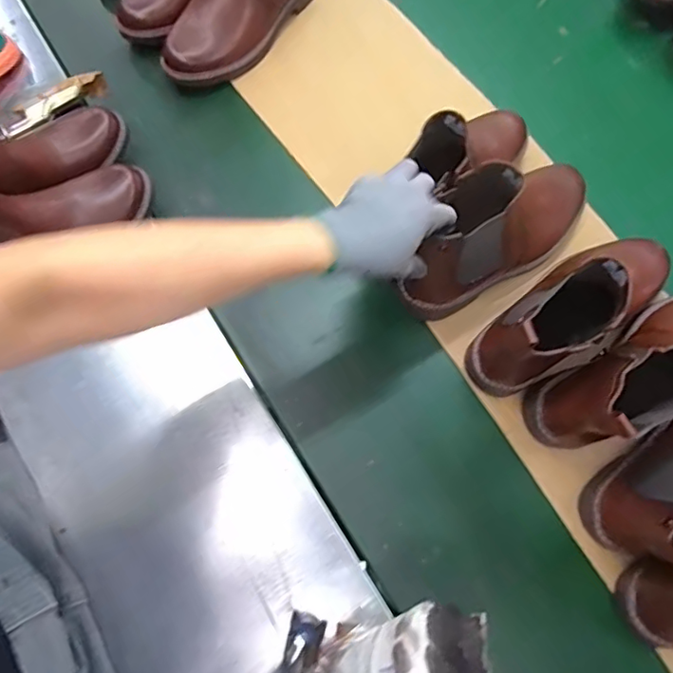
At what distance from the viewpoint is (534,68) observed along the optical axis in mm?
759

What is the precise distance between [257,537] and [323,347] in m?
0.203

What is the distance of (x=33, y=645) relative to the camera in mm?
416

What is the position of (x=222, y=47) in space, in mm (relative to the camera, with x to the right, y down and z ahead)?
(-147, -373, 699)

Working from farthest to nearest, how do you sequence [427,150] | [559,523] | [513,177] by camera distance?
[427,150] > [559,523] > [513,177]

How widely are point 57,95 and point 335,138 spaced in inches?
13.55

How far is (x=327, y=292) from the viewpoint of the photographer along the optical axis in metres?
0.614

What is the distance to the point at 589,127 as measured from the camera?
0.745m

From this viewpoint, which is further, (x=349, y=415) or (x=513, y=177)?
(x=349, y=415)

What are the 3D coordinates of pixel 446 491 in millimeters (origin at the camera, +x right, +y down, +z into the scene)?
(114, 159, 576)

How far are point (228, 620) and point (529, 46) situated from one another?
805 millimetres

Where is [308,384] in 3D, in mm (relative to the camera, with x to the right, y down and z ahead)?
(-30, 52, 601)

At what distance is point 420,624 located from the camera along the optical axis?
402 mm

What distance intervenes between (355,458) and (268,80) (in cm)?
50.5

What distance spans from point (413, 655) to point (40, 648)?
276mm

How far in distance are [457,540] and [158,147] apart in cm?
58.9

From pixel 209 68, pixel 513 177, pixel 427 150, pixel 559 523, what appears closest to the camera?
pixel 513 177

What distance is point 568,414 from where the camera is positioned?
0.502 meters

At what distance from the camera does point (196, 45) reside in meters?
0.695

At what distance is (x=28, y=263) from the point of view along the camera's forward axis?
0.299 metres

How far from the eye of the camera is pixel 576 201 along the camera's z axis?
0.623 meters

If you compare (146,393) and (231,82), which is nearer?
(146,393)

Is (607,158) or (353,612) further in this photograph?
(607,158)
